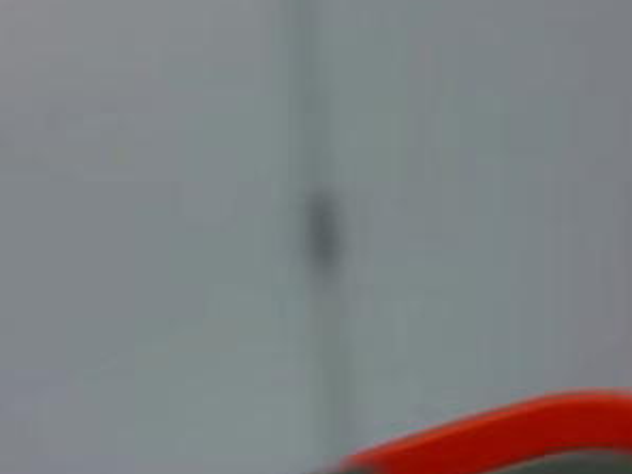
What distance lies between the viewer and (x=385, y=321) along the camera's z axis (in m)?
0.773

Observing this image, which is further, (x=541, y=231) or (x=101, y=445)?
(x=101, y=445)

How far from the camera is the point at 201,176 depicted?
0.807 m

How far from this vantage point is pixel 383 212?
2.439 feet

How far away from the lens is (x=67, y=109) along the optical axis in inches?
30.00

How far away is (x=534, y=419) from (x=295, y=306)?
0.326 metres

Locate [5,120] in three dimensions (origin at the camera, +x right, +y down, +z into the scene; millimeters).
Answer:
(-180, -67, 749)

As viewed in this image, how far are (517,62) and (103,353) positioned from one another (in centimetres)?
34.1

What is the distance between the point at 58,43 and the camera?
29.47 inches

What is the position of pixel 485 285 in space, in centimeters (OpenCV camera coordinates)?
(8.9, 2.5, 67.8)

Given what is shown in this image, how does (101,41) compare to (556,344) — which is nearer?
(556,344)

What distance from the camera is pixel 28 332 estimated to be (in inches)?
31.14

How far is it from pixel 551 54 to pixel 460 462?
19.3 cm

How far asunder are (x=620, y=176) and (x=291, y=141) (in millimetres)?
268

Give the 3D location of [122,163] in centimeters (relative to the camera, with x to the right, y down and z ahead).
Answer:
(-11.7, -4.5, 78.5)

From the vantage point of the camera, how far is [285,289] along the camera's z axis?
850 mm

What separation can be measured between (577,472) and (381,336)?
24.3cm

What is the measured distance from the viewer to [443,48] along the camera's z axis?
2.168 ft

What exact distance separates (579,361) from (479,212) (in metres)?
0.094

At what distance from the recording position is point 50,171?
2.520 feet
